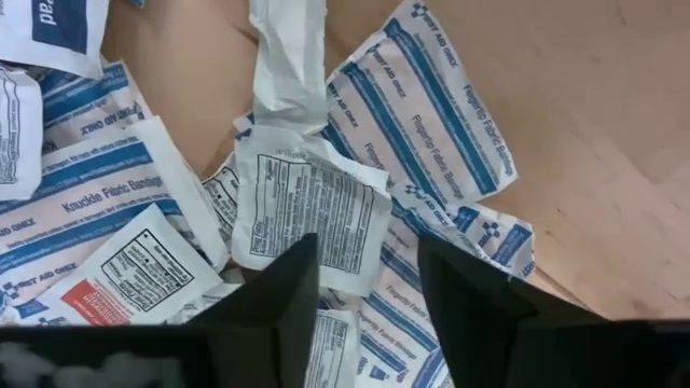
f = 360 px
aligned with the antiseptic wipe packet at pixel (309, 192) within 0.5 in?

no

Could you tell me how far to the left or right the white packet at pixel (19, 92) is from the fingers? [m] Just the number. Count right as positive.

-0.098

